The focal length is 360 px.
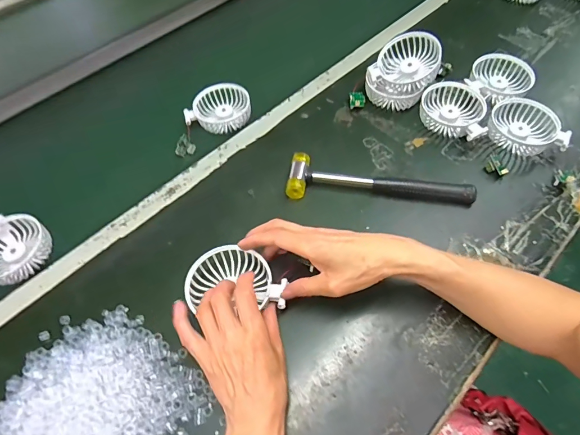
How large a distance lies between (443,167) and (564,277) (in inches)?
37.74

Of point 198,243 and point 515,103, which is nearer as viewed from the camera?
point 198,243

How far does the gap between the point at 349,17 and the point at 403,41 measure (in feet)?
2.813

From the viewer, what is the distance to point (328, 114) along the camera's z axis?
21.72 inches

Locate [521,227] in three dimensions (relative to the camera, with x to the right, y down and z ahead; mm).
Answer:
(289, 13, 432)

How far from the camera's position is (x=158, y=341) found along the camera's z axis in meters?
0.393

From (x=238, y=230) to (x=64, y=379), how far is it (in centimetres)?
22.8

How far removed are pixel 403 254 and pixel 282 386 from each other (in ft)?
0.546

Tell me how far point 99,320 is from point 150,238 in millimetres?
108

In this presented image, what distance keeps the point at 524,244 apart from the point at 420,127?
0.216 m

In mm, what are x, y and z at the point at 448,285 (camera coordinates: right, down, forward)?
(152, 66, 338)

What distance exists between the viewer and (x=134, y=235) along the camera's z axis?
0.467 m

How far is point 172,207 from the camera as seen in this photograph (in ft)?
1.597

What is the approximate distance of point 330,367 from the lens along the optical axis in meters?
0.368

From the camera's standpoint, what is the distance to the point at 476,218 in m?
0.447

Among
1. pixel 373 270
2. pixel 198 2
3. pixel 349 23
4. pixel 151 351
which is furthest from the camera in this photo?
pixel 349 23

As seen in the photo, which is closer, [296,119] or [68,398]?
[68,398]

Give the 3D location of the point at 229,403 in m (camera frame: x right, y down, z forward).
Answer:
(-0.053, 0.165, 0.324)

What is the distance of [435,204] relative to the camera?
0.457m

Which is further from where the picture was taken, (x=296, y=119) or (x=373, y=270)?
(x=296, y=119)

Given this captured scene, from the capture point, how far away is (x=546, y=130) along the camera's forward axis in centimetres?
49.5

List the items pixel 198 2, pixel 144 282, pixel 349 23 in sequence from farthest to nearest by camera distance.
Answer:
pixel 349 23 > pixel 198 2 > pixel 144 282

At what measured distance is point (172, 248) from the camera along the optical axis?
17.92 inches
